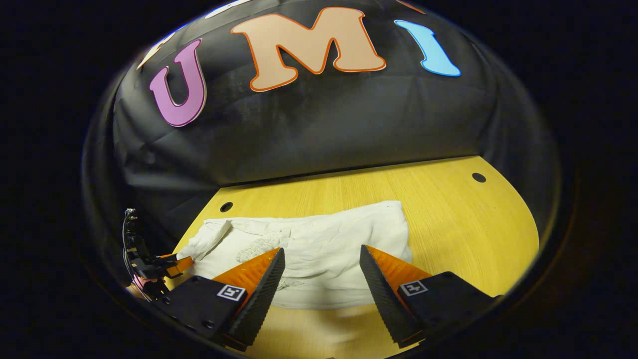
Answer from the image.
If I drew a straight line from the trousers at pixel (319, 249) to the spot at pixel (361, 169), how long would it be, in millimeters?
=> about 371 millimeters
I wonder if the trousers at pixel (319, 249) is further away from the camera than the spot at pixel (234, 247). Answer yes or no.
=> no
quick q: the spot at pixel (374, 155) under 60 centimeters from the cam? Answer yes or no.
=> yes
